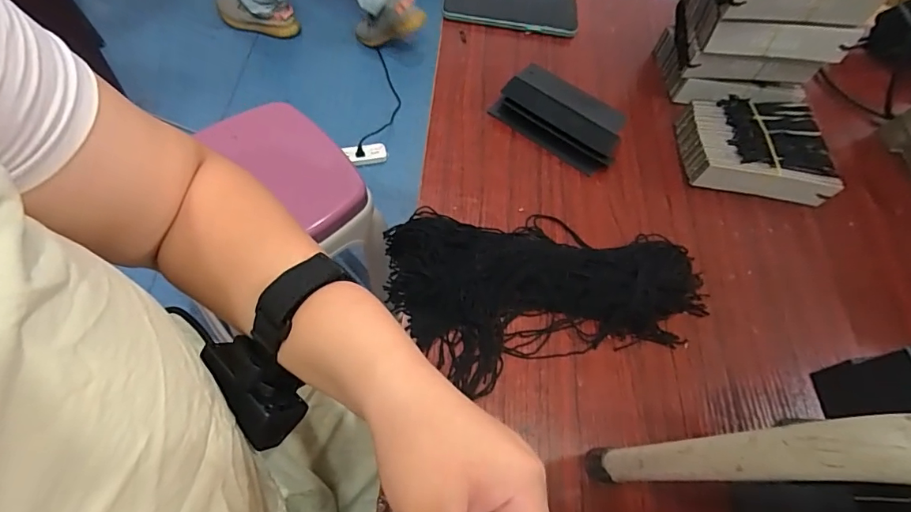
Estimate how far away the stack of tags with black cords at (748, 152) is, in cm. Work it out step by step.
Opposite edges: (676, 144), (831, 157)
Physical size ≈ 15.9 cm
Size in pixels = √((831 − 676)² + (157 − 144)²) = 156 px
Focal length ≈ 470 px
Distance from the camera = focal length × physical size / size in pixels = 470 × 15.9 / 156 = 47.9 cm
